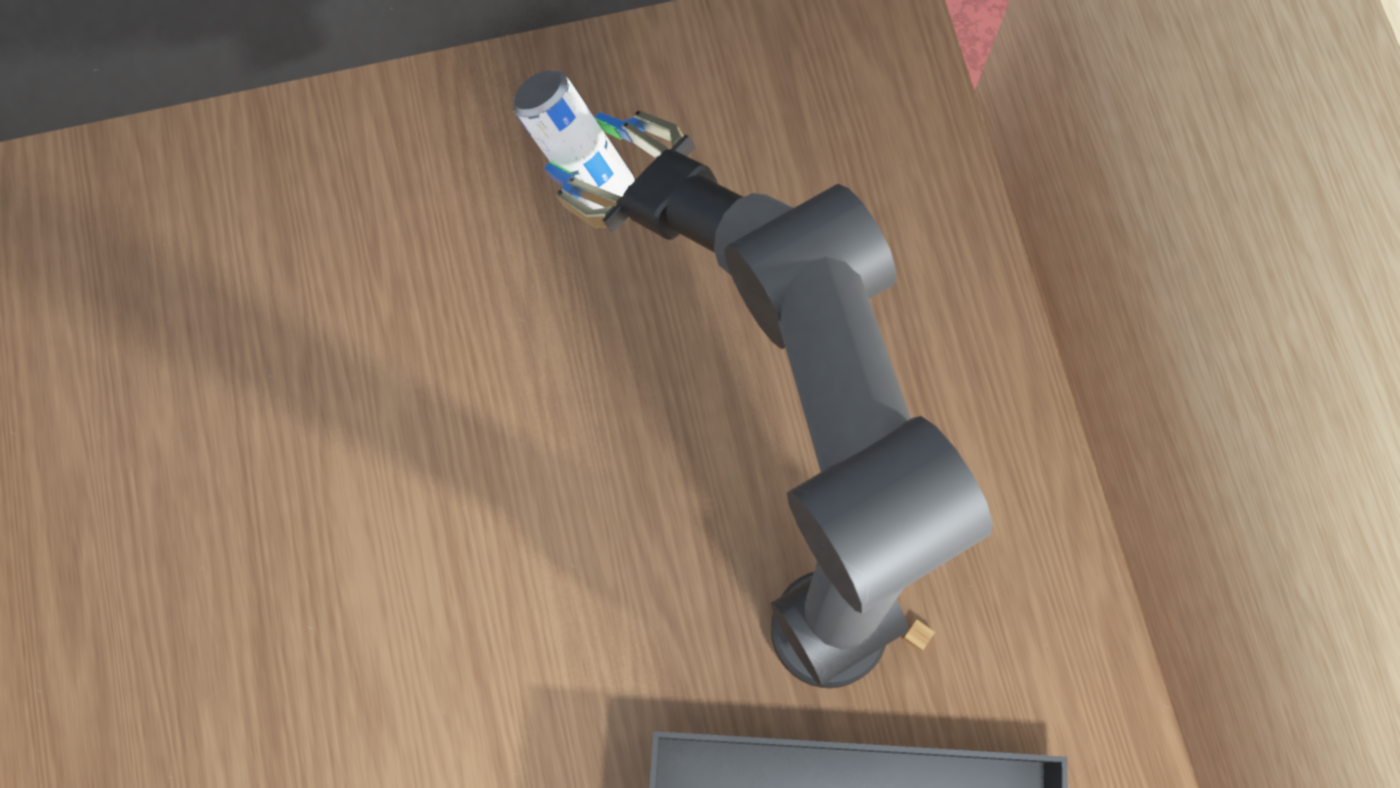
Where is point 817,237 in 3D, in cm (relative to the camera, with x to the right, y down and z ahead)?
(8.2, -10.9, 95.1)

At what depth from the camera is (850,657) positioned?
1.206m

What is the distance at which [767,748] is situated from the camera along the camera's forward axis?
131.9cm

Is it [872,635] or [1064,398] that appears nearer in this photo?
[872,635]

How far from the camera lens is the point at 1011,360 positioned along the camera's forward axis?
142.7cm

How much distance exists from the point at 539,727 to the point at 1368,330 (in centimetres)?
82.6

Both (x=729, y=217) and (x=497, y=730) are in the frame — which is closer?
(x=729, y=217)

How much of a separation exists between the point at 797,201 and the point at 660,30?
0.257 metres

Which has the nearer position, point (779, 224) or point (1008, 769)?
point (779, 224)

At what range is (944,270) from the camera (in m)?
1.455

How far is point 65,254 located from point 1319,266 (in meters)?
1.248

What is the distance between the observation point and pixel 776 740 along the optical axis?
1251 millimetres

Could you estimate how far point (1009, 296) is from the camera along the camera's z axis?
1.446m

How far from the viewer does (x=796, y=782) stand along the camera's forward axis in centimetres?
131.0

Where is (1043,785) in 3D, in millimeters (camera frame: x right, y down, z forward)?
(330, 376, 1309)

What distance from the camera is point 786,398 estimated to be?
1417mm

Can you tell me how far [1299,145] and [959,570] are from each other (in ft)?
1.665
